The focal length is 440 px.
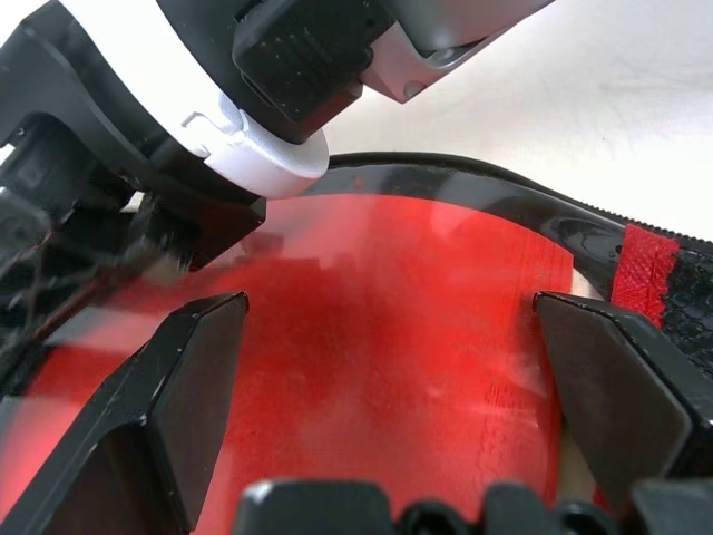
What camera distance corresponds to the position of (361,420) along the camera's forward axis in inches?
4.13

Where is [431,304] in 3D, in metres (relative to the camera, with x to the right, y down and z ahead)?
(0.020, 0.009, 0.117)

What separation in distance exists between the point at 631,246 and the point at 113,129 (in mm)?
114

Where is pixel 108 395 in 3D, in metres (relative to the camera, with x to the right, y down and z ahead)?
(-0.035, 0.018, 0.062)

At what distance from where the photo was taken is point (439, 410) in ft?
0.336

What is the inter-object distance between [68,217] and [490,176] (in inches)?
4.41

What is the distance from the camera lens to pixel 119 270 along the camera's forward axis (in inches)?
3.63

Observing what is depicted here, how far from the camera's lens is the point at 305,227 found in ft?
0.473

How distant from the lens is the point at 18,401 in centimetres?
12.8

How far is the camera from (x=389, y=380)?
109 millimetres

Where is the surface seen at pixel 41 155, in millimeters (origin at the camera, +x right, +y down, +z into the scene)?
(-59, -22, 81)

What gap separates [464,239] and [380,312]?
0.033 meters

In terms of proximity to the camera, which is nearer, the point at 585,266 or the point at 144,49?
the point at 144,49

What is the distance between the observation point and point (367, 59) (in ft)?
0.246

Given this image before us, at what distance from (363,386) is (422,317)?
24 millimetres

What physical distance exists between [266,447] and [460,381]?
1.93 inches

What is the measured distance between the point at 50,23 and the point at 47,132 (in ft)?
0.061

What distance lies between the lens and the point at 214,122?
0.242 feet

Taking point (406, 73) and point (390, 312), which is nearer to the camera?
point (406, 73)

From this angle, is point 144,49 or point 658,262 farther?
point 658,262

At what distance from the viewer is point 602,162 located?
0.164 m
